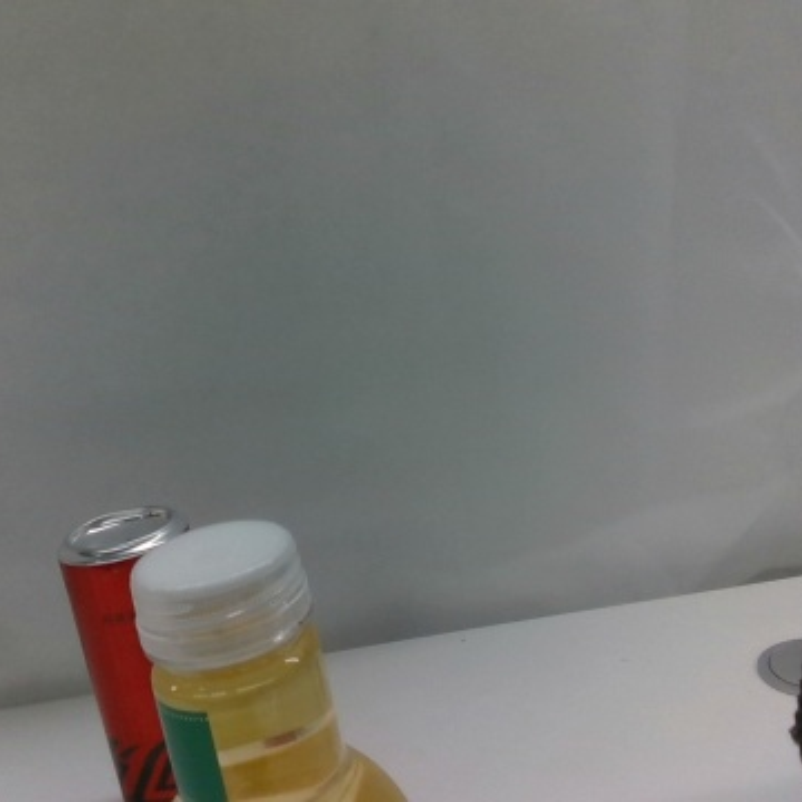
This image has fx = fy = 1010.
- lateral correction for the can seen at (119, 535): left
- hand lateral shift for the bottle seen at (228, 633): 1.3 in to the left
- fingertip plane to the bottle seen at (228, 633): 3.5 in
